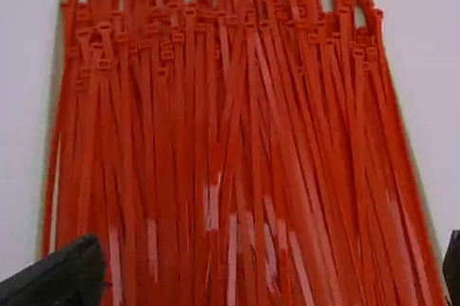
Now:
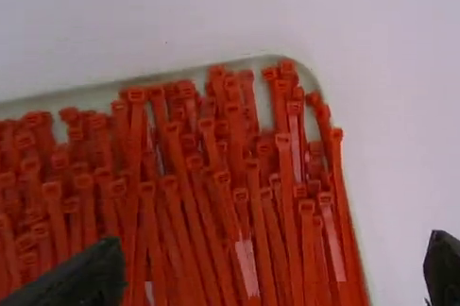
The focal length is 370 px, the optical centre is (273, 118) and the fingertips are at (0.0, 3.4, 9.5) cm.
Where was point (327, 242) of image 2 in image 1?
[372, 78]
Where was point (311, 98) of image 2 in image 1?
[359, 0]
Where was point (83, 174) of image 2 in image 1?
[210, 10]
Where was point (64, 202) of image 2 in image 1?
[197, 24]
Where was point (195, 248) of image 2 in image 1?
[279, 65]
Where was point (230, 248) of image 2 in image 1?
[304, 72]
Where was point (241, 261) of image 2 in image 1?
[311, 79]
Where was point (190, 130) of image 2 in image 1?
[279, 2]
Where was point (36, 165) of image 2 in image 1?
[177, 6]
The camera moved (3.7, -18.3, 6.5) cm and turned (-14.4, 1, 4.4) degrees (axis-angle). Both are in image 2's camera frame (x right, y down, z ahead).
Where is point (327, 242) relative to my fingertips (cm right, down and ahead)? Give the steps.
Match in image 1: (372, 78)
Lens distortion: small
With the camera's turn undone = (372, 78) rotated by (14.4, -1, -4.4) degrees = (364, -28)
Shift in y = -28 - 242 = -270 px
Pixels from centre = -28 - 118 = -146 px
Depth = (focal length * move down - pixels from centre * move ahead) / shift = (370 * (-18.3) - (-146) * 6.5) / (-270) = (-6771 - (-949)) / (-270) = -5822 / (-270) = 21.6 cm
Right of the camera = (x - centre x) * depth / focal length = (327 - 273) * 21.6 / 370 = 3.2 cm
Down from the camera = (y - centre y) * depth / focal length = (242 - 118) * 21.6 / 370 = 7.2 cm
Offset = (right, down, depth) - fingertips = (3.2, 7.2, 21.6) - (0.0, 3.4, 9.5) = (3.2, 3.8, 12.1) cm
Between the fingers? no
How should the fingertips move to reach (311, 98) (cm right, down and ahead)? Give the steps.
Match in image 1: (359, 0)
Lens distortion: small
With the camera's turn undone = (359, 0) rotated by (14.4, -1, -4.4) degrees = (348, -120)
Shift in y = -120 - 98 = -218 px
Pixels from centre = -120 - 118 = -238 px
Depth = (focal length * move down - pixels from centre * move ahead) / shift = (370 * (-18.3) - (-238) * 6.5) / (-218) = (-6771 - (-1547)) / (-218) = -5224 / (-218) = 24.0 cm
Right of the camera = (x - centre x) * depth / focal length = (311 - 273) * 24.0 / 370 = 2.5 cm
Down from the camera = (y - centre y) * depth / focal length = (98 - 118) * 24.0 / 370 = -1.3 cm
Offset = (right, down, depth) - fingertips = (2.5, -1.3, 24.0) - (0.0, 3.4, 9.5) = (2.5, -4.7, 14.5) cm
Between the fingers? no
